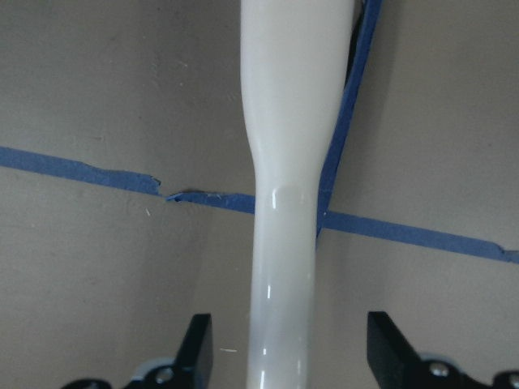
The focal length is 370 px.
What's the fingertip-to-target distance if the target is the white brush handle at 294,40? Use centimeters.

I'd put it at 11.6 cm.

